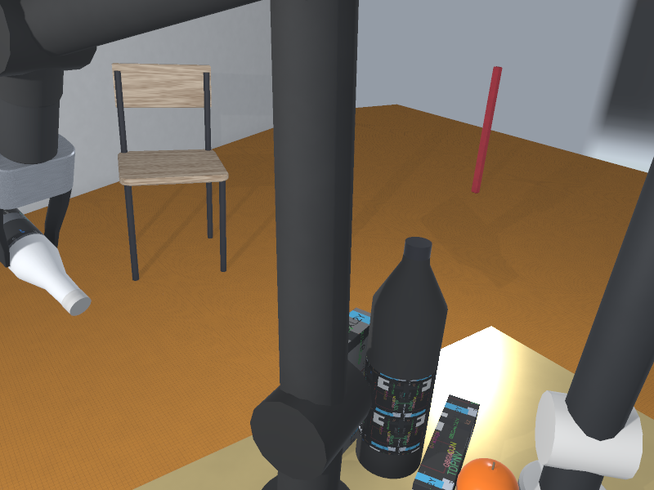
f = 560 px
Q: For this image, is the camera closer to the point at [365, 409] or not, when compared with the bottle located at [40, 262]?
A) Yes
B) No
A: A)
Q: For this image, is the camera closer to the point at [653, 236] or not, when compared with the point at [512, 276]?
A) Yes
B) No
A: A)
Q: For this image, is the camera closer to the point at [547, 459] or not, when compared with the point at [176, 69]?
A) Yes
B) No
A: A)
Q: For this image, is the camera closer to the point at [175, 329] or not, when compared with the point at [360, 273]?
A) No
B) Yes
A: B)
